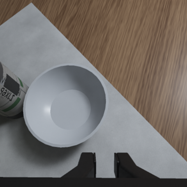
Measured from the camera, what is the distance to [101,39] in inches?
12.36

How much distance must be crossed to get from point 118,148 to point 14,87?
144 millimetres

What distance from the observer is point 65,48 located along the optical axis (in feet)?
1.037

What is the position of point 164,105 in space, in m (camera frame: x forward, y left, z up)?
(0.265, -0.089, -0.015)

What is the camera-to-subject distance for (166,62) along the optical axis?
28.5cm

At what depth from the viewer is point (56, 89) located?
284 millimetres

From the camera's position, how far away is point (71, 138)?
250 mm

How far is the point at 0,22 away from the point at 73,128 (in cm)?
24.0

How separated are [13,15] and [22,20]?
0.024 m

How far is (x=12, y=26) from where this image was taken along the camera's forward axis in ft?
1.145

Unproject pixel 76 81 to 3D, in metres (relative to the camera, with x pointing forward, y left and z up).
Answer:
(0.281, 0.024, 0.017)

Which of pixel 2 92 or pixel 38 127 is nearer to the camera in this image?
pixel 2 92

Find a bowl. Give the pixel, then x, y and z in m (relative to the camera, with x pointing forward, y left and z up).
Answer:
(66, 105), at (0.278, 0.037, -0.016)

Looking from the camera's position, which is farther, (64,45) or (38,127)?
(64,45)

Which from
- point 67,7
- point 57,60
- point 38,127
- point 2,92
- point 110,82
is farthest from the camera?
point 67,7

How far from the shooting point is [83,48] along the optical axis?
31.3 cm

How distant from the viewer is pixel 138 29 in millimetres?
311

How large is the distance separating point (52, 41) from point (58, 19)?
0.044 m
